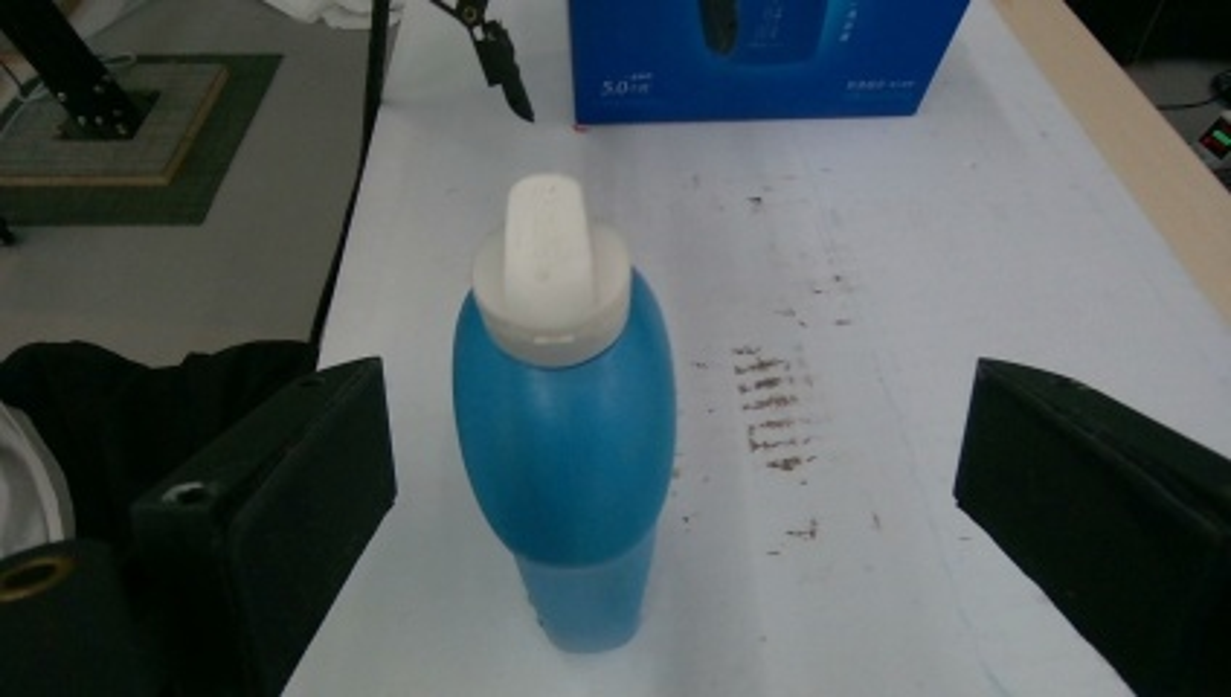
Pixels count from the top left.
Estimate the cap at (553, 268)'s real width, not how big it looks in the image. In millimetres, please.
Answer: Approximately 32 mm.
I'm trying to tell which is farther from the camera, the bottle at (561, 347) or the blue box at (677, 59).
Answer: The blue box.
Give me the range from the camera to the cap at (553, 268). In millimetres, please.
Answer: Approximately 120 mm.
